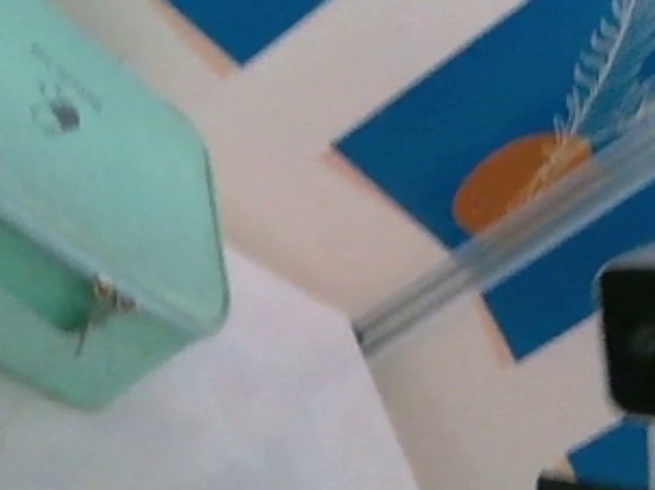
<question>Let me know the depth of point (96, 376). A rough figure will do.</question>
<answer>0.46 metres, roughly.</answer>
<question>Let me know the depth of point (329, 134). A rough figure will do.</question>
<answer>0.76 metres, roughly.</answer>
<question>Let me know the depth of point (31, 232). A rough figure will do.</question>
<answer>0.39 metres, roughly.</answer>
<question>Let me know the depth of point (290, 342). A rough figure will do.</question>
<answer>0.77 metres, roughly.</answer>
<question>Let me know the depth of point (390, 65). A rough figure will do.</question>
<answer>0.72 metres, roughly.</answer>
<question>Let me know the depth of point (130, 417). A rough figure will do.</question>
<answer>0.51 metres, roughly.</answer>
